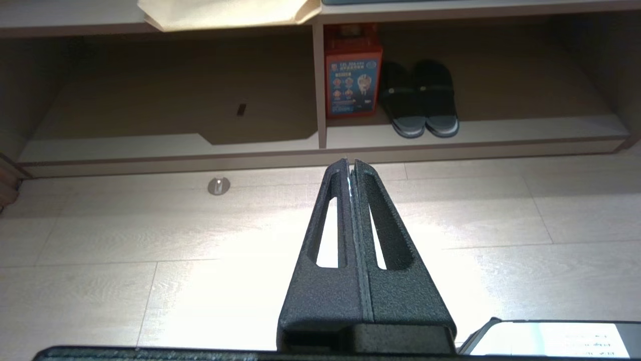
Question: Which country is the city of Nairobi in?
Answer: Kenya

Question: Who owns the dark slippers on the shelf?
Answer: I can't tell from the photo who owns the slippers.

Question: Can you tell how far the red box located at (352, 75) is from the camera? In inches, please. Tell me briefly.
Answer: The camera sees the red box located at (352, 75) at a depth of 30.4 inches.

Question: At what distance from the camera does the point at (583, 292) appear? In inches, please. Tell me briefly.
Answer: Along the camera's viewing axis, the point at (583, 292) is 27.0 inches out.

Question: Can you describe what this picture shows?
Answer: A black gripper points over a pale floor towards a low shelf unit that holds a red box and a pair of dark slippers.

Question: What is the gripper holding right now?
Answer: Nothing

